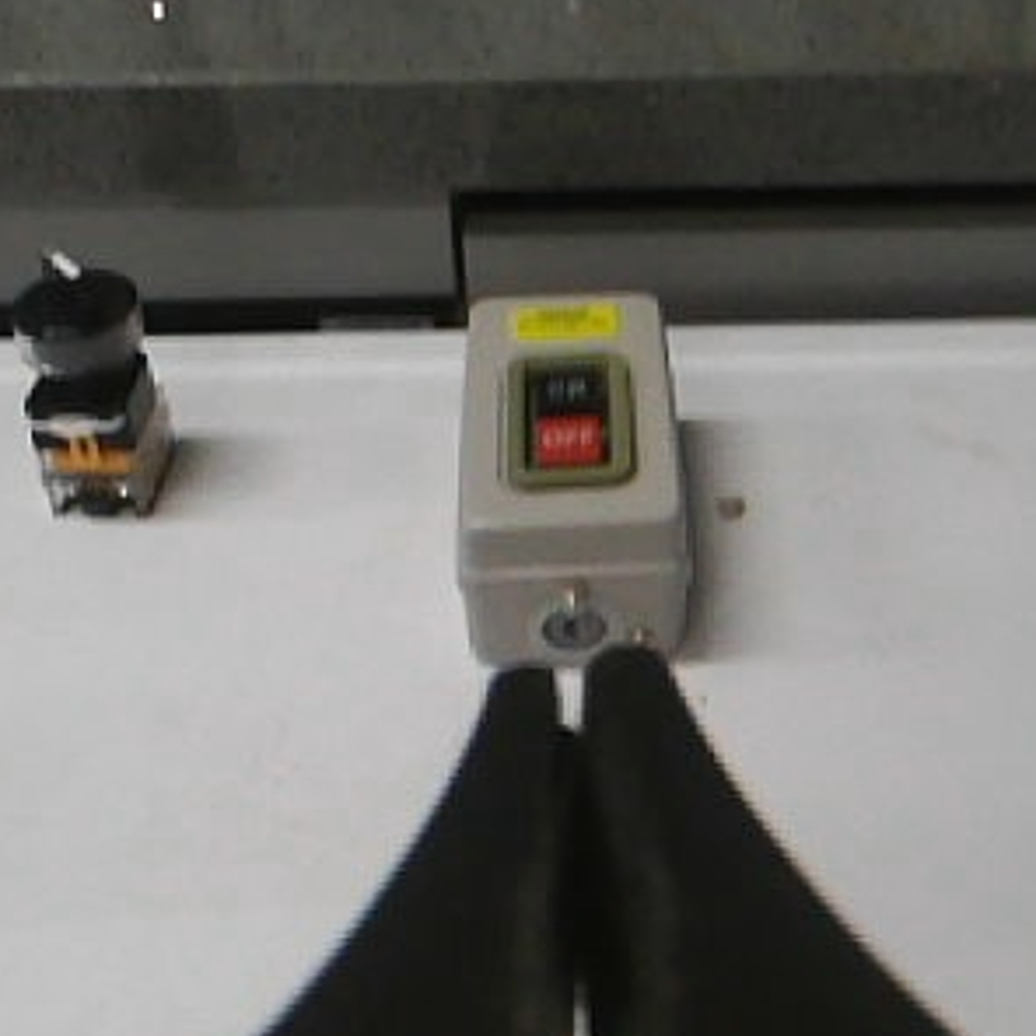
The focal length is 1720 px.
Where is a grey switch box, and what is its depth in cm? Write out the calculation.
Pixel: (568, 449)
Endpoints: (460, 479), (680, 479)
Size in pixels = 680 - 460 = 220 px
Real size: about 5.6 cm
Depth = focal length * real size / size in pixels = 1720 * 5.6 / 220 = 43.8 cm
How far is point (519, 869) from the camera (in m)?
0.085
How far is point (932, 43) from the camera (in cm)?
52.8
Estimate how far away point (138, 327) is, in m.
0.485
